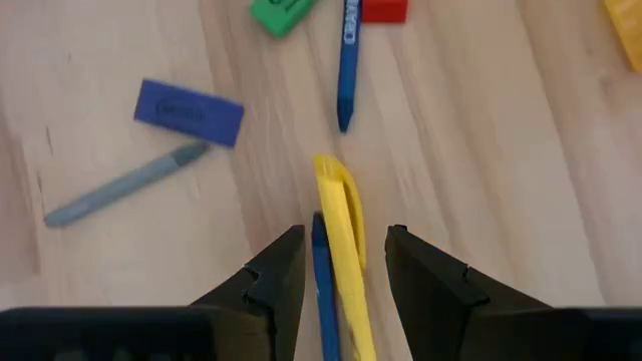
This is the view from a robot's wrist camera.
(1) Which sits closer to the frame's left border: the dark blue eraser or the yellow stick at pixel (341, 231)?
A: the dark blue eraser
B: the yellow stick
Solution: A
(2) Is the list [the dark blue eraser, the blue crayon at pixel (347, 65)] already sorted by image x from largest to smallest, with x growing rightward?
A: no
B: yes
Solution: A
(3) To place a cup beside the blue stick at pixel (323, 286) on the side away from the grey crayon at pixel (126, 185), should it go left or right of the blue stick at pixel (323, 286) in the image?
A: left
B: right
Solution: B
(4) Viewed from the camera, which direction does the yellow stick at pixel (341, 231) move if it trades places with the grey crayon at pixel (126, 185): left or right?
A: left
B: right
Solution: A
